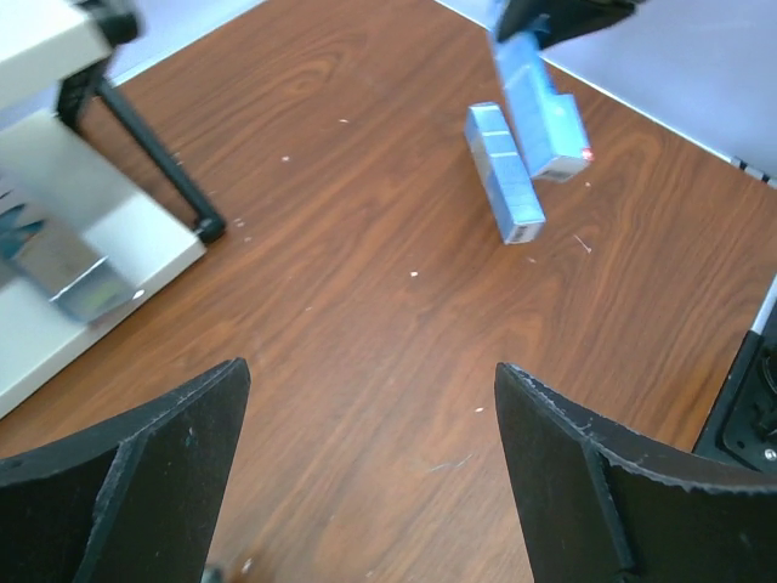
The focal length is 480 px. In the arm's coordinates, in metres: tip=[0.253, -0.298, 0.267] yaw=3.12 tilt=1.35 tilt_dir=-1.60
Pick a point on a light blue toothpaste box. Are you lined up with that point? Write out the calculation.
Light blue toothpaste box: pixel (519, 215)
Going straight down, the gripper lands at: (369, 484)
Gap right in the image: about 0.135 m
Gap up in the image: about 0.236 m
Image right, in the arm's axes = (cos(yaw), sin(yaw)) = (cos(3.12), sin(3.12)) = (-1.000, 0.022)
Image up, in the arm's axes = (-sin(yaw), cos(yaw)) = (-0.022, -1.000)
Move = gap right * image right + gap up * image up = 0.135 * (-1.000, 0.022) + 0.236 * (-0.022, -1.000) = (-0.140, -0.233) m
Goal = tip + move = (0.253, -0.298) + (-0.140, -0.233) = (0.113, -0.531) m
Distance to move = sqrt((-0.140)^2 + (-0.233)^2) = 0.272 m
Lined up (within 0.02 m)? 0.272 >= 0.02, so no
